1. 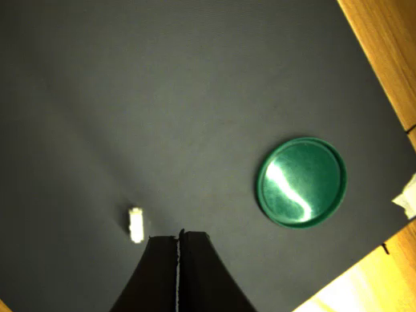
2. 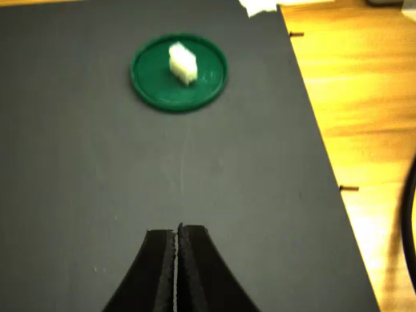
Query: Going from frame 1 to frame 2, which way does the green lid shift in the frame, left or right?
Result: left
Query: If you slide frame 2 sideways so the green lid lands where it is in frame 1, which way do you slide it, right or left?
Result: right
